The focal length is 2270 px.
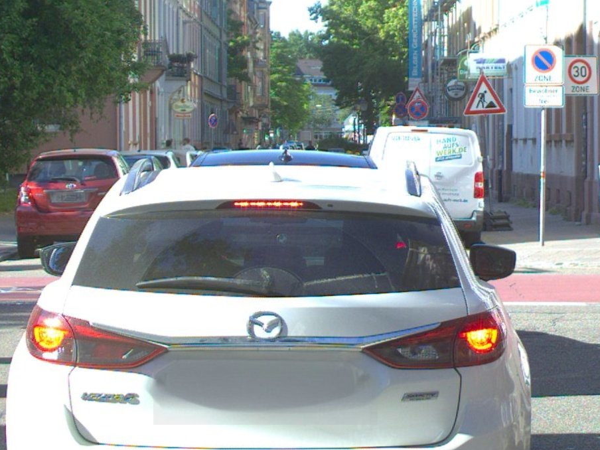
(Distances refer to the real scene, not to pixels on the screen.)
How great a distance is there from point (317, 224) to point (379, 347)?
0.55m

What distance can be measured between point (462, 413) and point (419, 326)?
307 mm

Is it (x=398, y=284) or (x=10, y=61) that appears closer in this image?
(x=398, y=284)

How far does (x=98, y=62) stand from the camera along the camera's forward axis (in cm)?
4553

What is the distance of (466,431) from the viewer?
24.0ft

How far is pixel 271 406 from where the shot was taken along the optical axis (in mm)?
7230

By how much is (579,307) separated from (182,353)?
13233 millimetres

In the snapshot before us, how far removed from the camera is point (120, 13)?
151ft

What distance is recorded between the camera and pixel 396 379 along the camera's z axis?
7.23m

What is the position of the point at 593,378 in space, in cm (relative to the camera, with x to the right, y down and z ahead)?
(191, 99, 1474)

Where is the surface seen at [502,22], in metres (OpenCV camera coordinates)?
(6.41, -6.41, 72.05)

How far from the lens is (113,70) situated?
154 ft

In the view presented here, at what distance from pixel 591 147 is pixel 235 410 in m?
38.7

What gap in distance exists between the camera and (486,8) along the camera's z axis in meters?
78.1

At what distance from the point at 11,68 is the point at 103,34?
205 cm

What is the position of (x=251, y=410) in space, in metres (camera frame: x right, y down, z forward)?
(-0.15, 0.59, 7.33)

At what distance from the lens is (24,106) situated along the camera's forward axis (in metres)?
53.9

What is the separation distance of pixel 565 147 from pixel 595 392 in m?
37.4

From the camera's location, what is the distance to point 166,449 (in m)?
7.27
